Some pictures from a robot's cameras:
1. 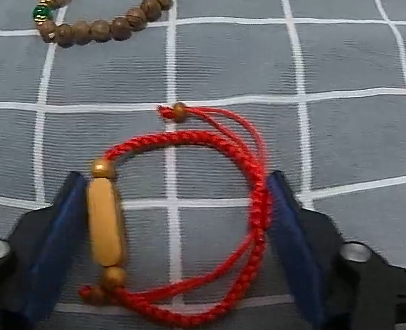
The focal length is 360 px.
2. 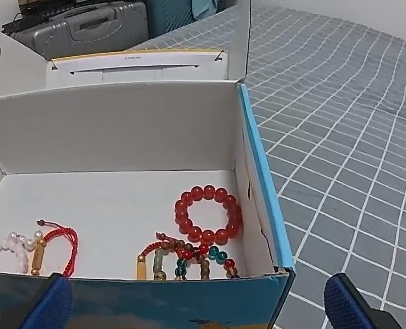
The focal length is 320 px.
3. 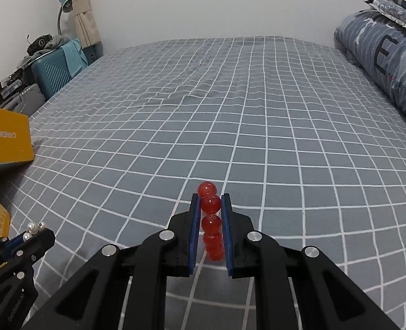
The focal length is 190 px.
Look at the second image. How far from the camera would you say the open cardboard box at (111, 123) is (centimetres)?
35.5 centimetres

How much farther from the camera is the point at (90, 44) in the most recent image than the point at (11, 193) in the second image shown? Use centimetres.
46.5 centimetres

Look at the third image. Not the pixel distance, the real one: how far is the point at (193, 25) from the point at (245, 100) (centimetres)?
69.3 centimetres

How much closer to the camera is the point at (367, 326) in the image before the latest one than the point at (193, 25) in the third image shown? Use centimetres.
70.1 centimetres

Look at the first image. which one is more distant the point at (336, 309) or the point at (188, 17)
the point at (188, 17)

